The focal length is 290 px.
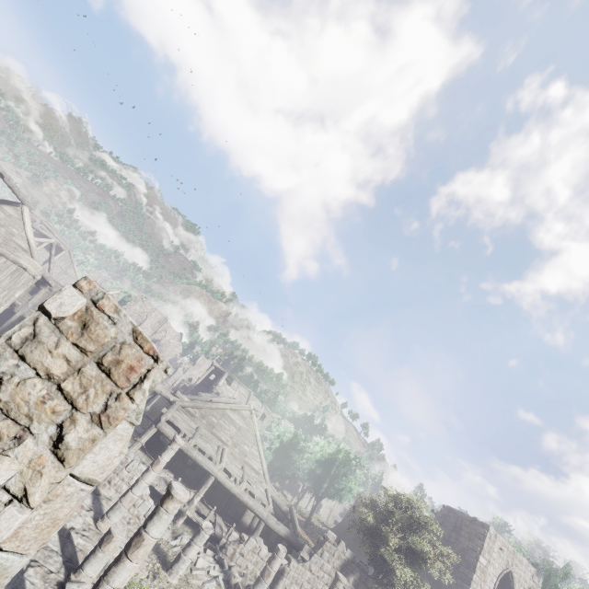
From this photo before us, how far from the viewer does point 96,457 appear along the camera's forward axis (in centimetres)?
292

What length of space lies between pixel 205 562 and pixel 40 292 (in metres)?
21.0

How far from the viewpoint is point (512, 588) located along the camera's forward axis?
21297mm

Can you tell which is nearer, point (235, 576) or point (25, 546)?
point (25, 546)

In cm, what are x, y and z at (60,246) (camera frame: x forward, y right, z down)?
(4438, -3529, -728)

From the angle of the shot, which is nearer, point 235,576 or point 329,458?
point 235,576

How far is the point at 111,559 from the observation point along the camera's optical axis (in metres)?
9.91

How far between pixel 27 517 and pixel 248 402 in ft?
129

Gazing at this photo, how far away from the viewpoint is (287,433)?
3222cm

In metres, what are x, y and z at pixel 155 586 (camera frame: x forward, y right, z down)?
(10.98, -5.16, 10.89)

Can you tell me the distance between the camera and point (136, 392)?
9.48 ft

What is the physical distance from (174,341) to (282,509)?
187 feet

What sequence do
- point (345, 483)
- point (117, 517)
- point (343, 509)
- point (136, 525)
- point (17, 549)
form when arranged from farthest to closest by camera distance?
point (343, 509), point (345, 483), point (136, 525), point (117, 517), point (17, 549)

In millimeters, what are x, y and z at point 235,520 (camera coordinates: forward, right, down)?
(20250, -4082, 15536)

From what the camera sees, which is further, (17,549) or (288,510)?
(288,510)

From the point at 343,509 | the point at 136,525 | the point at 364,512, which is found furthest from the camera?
the point at 343,509

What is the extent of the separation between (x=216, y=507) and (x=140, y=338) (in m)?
21.1

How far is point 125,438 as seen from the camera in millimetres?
3070

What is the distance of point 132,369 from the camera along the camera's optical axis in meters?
2.92

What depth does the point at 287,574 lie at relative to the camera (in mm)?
15602

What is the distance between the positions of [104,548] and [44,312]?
33.0 ft

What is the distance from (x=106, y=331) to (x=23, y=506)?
4.96 feet

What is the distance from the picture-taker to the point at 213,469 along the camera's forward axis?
17516mm
